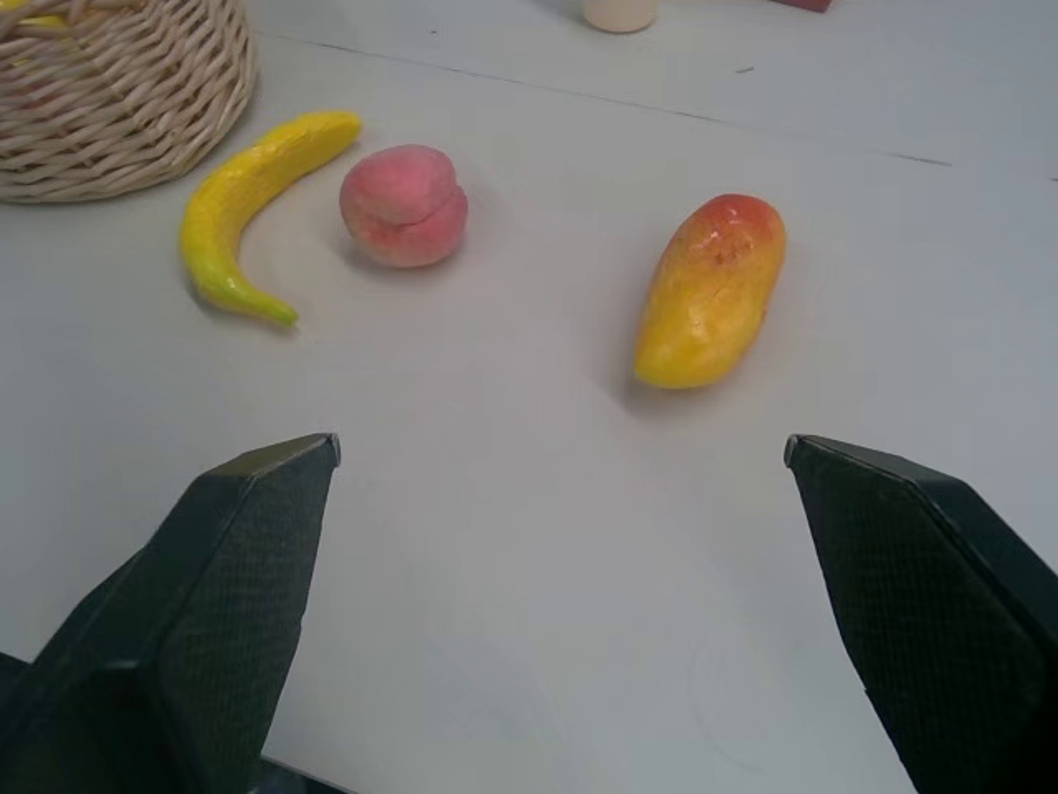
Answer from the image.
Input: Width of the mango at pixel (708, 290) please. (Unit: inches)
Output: around 2.0 inches
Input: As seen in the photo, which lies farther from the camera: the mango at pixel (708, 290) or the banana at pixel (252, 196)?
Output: the banana
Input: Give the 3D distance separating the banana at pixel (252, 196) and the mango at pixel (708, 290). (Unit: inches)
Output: around 9.5 inches
